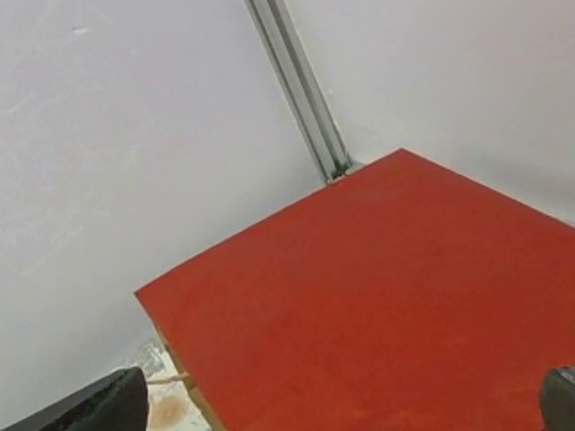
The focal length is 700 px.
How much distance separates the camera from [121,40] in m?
0.719

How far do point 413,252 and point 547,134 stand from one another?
208 mm

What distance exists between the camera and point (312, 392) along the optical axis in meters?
0.407

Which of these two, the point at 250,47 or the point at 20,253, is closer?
the point at 20,253

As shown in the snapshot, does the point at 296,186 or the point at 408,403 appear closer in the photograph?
the point at 408,403

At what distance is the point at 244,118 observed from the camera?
0.822 m

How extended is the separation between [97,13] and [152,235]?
231mm

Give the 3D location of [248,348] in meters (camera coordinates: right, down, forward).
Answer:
(-0.026, 0.088, 0.457)

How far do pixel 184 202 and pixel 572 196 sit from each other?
16.30 inches

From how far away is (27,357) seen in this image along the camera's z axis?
73.3 cm

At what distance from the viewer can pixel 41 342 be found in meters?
0.737

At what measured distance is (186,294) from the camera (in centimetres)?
52.4

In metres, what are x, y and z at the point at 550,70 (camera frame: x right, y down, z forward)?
(0.212, -0.116, 0.560)

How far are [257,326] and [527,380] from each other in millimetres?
186

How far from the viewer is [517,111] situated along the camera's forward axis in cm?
61.7

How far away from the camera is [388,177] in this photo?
0.589 m

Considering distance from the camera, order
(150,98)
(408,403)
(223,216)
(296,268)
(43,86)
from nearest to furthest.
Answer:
(408,403) < (296,268) < (43,86) < (150,98) < (223,216)

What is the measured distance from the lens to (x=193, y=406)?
2.060 feet

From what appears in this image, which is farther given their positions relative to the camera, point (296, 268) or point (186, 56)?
point (186, 56)

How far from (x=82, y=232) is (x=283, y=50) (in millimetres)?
298

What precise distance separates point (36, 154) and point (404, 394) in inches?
18.21

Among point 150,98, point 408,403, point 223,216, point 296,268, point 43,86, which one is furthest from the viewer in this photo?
point 223,216

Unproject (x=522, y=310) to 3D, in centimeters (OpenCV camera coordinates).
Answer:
(14.2, 5.7, 40.8)
